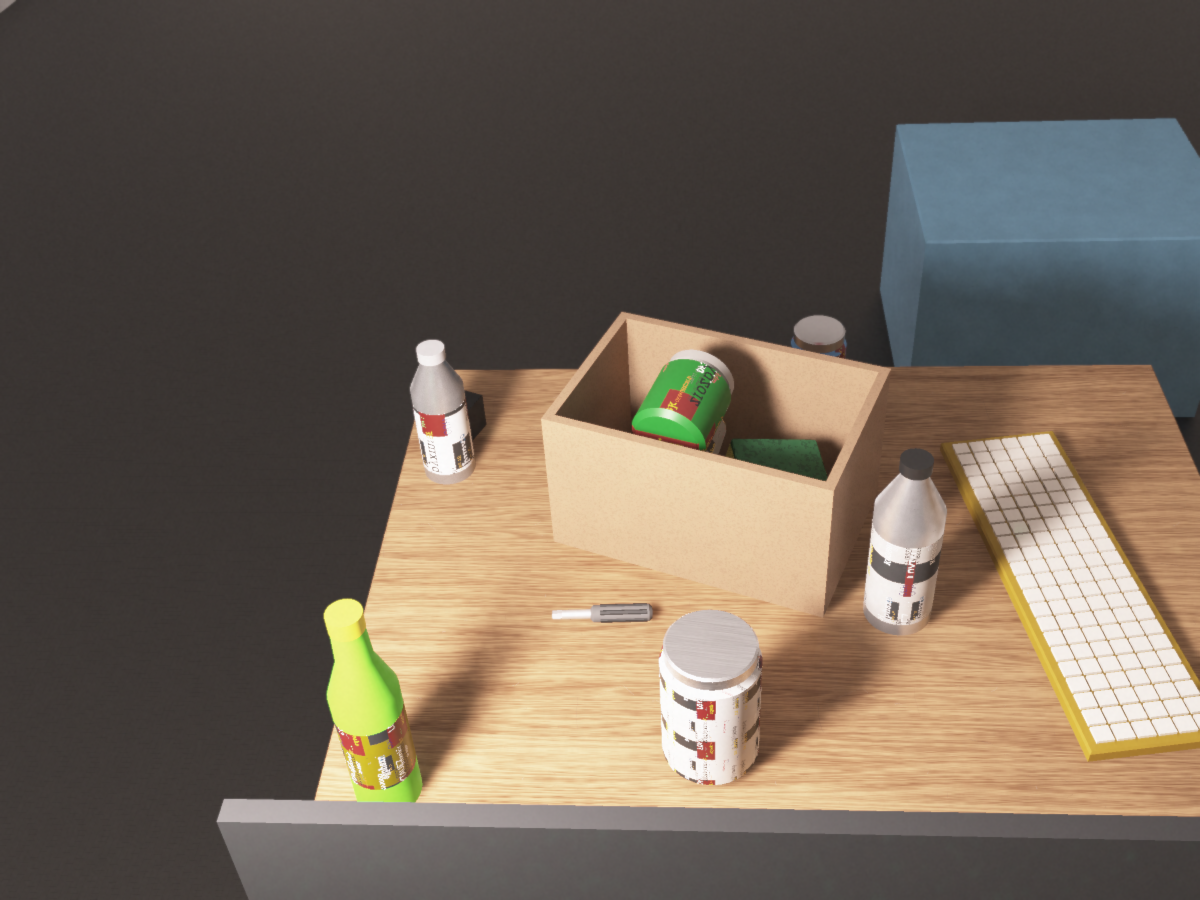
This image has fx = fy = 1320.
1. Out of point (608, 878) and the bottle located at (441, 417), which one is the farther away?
The bottle located at (441, 417)
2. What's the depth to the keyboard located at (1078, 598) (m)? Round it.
1.3 meters
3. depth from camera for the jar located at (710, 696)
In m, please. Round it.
1.1 meters
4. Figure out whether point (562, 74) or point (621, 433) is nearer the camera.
Point (621, 433)
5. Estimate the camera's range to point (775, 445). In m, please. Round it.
1.4 meters
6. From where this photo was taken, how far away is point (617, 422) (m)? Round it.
1.5 meters
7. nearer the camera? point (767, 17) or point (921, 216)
Point (921, 216)
